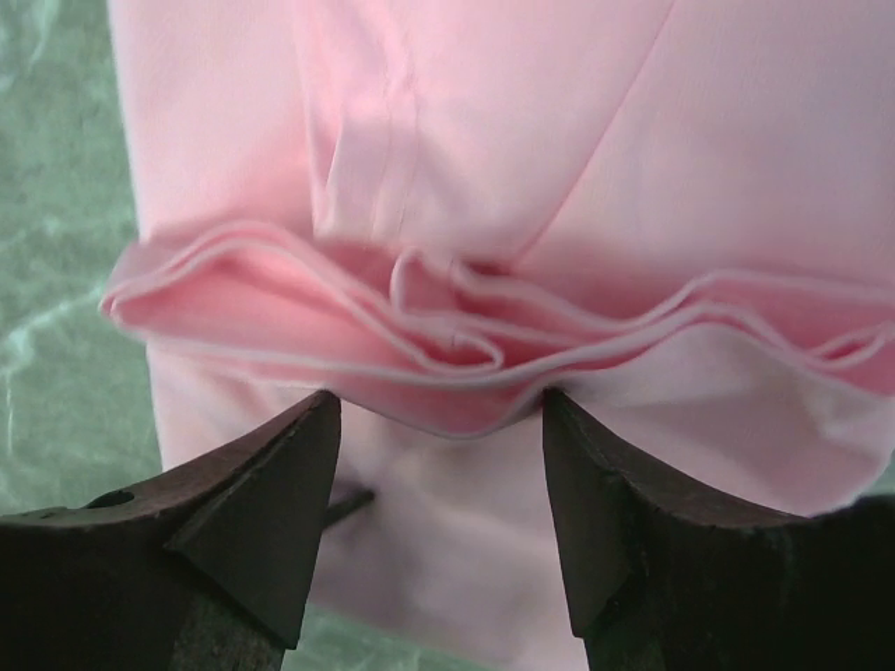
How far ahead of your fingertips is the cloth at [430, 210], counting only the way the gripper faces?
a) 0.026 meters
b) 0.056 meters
a
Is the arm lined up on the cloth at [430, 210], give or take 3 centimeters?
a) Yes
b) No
b
